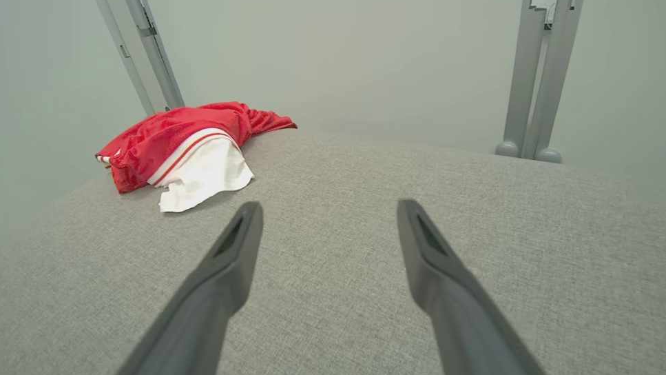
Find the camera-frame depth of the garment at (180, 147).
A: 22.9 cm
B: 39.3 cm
B

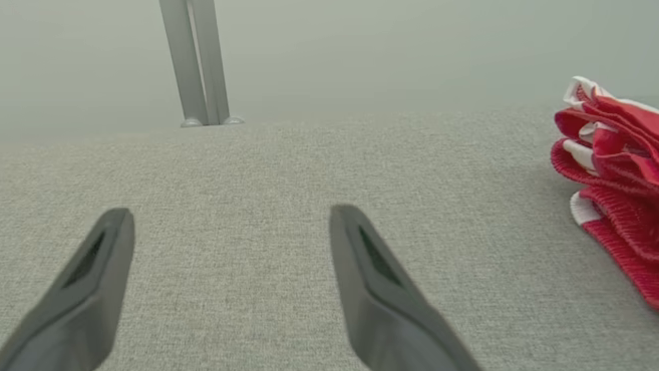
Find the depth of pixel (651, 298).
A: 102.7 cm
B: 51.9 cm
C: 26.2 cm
C

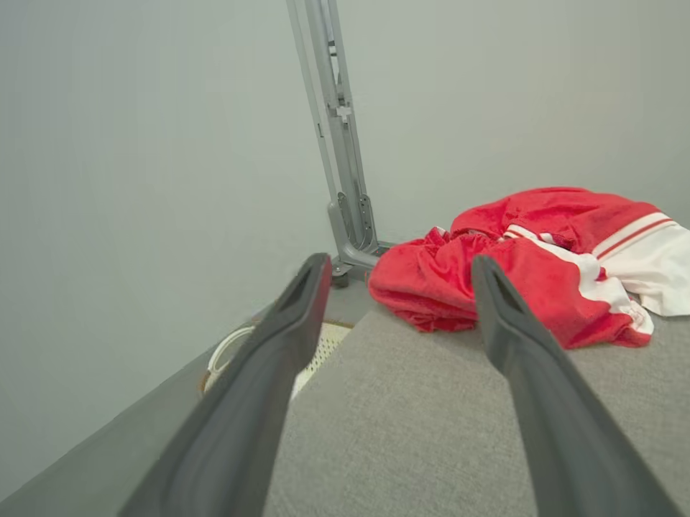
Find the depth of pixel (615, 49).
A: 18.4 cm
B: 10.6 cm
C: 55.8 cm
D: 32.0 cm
C

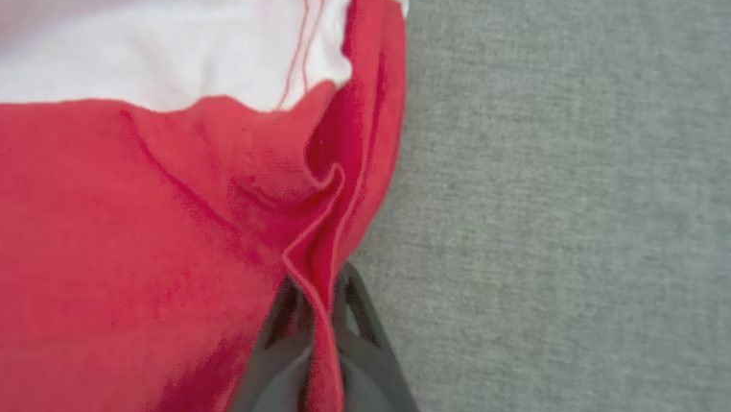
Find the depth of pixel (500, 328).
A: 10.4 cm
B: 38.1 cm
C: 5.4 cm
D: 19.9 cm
A

